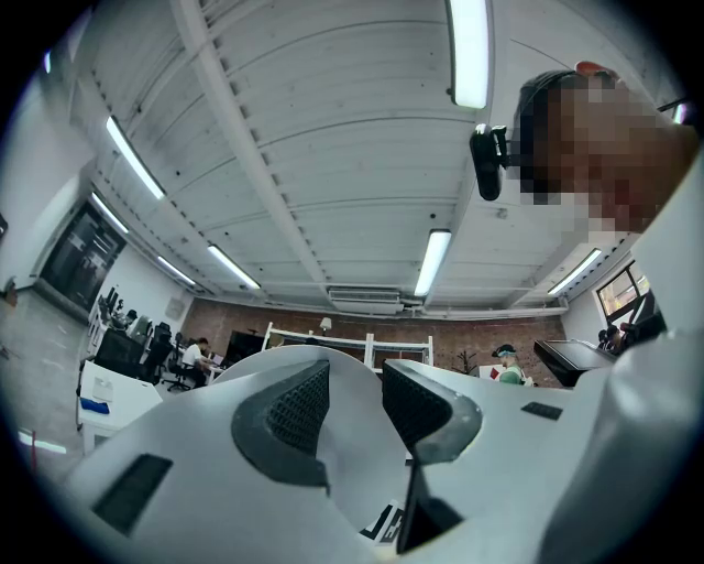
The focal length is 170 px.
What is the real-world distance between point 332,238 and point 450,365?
3.031 meters

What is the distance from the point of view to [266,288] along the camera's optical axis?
3.824 metres

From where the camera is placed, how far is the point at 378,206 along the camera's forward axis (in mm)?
1631

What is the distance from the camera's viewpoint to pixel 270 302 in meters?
4.039

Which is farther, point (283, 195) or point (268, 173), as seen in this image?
point (283, 195)

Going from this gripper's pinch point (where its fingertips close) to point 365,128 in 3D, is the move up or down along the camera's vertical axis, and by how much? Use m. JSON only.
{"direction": "up", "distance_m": 1.232}

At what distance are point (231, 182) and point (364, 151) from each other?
1.508m

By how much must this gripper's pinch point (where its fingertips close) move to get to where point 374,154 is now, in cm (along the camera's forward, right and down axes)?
(108.0, 17.8, -110.9)

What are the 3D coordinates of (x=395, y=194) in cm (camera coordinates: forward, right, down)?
(148.1, 41.8, -83.8)

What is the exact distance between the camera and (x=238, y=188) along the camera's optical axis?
1.560 m

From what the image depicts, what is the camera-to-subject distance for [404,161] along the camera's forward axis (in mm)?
1197

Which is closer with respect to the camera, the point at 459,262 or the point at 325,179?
the point at 325,179

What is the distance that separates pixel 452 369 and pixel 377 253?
2541 millimetres

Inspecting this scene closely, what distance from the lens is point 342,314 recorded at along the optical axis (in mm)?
3561

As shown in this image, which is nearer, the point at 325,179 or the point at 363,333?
the point at 325,179

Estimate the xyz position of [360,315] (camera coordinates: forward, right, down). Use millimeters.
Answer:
(3450, 165, 741)

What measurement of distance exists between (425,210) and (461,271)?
1.330 meters

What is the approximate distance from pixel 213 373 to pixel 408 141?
15.684ft

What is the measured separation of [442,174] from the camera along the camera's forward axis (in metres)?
1.216

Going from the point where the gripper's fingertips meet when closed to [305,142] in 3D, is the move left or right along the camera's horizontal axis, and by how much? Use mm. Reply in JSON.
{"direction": "left", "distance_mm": 409}

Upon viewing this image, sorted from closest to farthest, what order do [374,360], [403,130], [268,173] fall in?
[403,130], [268,173], [374,360]

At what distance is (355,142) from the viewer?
1121mm

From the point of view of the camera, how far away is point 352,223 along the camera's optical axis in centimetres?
187.1

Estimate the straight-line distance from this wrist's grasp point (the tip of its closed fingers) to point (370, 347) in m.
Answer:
2.619

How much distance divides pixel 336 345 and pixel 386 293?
1387mm

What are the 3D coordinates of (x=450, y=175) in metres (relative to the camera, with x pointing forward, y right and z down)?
(1.204, 0.871, -0.933)

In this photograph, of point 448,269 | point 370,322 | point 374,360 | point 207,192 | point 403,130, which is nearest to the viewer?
point 403,130
